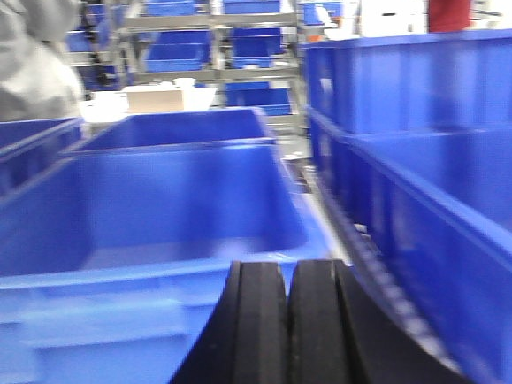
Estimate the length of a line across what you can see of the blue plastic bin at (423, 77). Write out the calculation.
Real span ≈ 15.2 cm
Endpoints: (421, 35), (427, 127)
Span in the image = √((427 − 421)² + (127 − 35)²) = 92 px
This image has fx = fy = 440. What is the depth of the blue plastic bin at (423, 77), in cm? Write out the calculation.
Distance = focal length × real span / span in the image = 440 × 15.2 / 92 = 72.7 cm
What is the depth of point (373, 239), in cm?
66.1
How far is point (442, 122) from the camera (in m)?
0.74
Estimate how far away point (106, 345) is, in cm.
30.0
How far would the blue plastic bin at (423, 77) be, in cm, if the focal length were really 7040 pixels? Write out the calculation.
Distance = focal length × real span / span in the image = 7040 × 15.2 / 92 = 1163.1 cm
